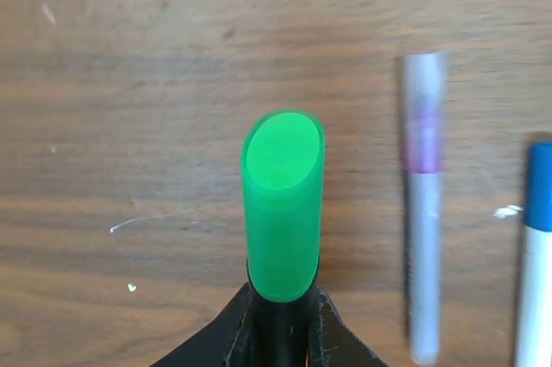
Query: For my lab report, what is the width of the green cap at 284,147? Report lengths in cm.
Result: 1.5
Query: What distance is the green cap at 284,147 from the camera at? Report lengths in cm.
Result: 8.3
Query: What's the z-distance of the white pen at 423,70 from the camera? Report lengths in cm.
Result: 14.0
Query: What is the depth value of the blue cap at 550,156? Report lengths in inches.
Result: 5.8
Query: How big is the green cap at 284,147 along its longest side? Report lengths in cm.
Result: 4.1
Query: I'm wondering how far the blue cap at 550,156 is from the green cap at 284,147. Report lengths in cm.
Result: 10.8
